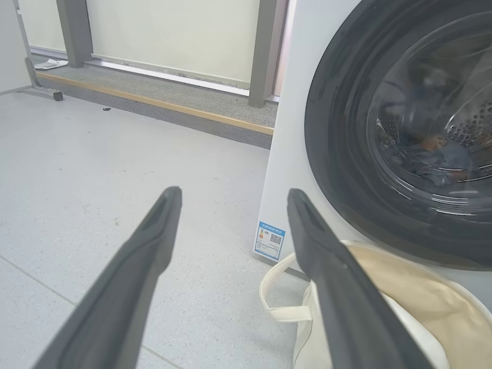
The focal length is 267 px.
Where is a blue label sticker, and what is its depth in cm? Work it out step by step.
Position in the image: (270, 241)
Endpoints: (256, 237), (282, 244)
Apparent size = √((282 - 256)² + (244 - 237)²) = 27 px
True size ≈ 6.1 cm
Depth = focal length · true size / apparent size = 267 · 6.1 / 27 = 60.3 cm
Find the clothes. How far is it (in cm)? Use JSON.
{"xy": [431, 158], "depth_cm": 46.8}
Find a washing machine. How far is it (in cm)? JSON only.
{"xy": [294, 112], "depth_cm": 45.2}
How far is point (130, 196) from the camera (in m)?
0.791
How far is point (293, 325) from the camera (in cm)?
54.9
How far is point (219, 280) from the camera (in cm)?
60.4
